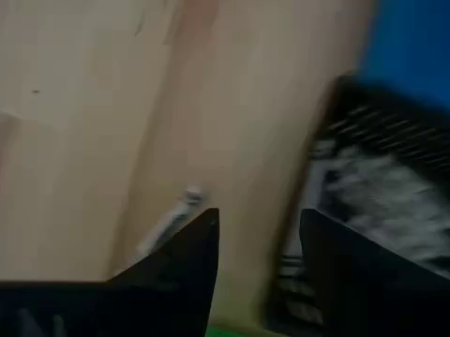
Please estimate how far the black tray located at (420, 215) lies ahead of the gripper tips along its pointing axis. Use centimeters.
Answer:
Approx. 6.6 centimeters.
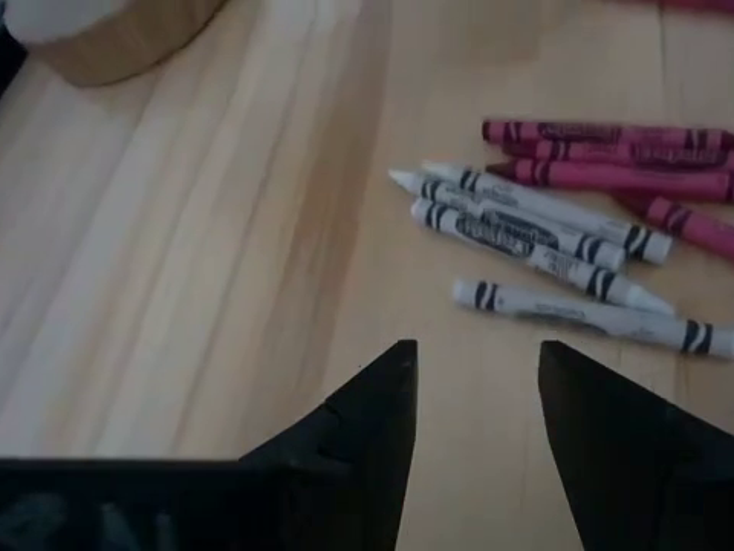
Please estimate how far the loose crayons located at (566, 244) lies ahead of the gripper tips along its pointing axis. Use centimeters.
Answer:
Approx. 5.5 centimeters.
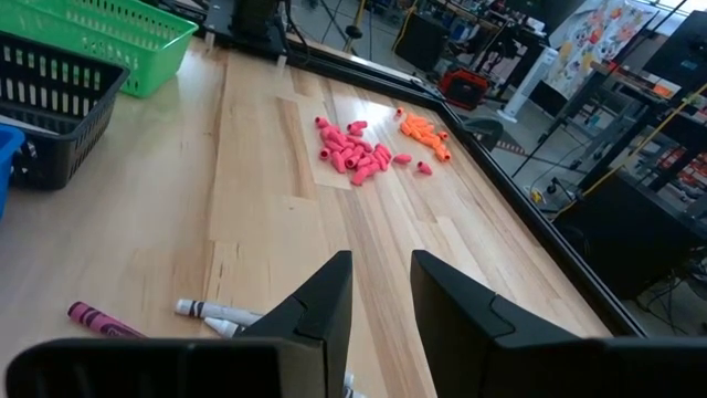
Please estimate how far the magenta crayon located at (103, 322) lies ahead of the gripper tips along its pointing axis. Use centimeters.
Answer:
Approx. 5.0 centimeters.
